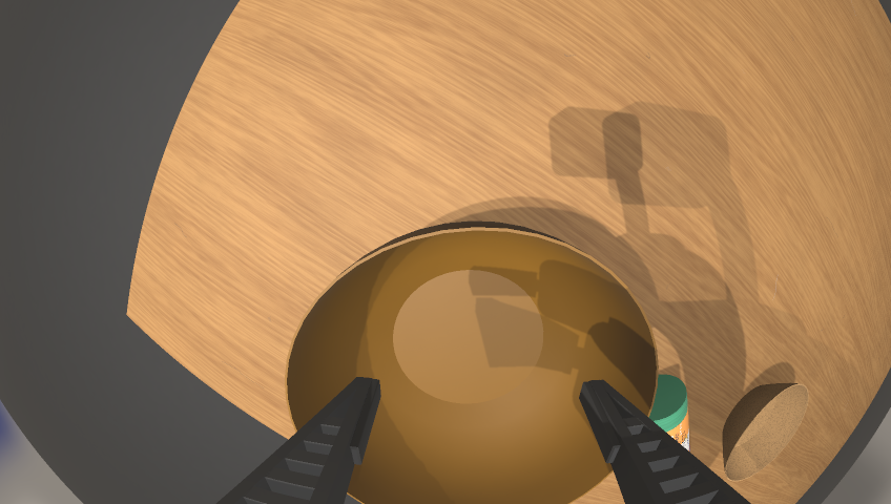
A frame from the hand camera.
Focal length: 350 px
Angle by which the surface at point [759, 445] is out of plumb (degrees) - 31 degrees
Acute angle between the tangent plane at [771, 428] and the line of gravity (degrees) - 31 degrees
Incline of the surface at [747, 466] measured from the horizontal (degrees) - 63 degrees
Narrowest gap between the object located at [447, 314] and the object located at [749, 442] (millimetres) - 171 mm
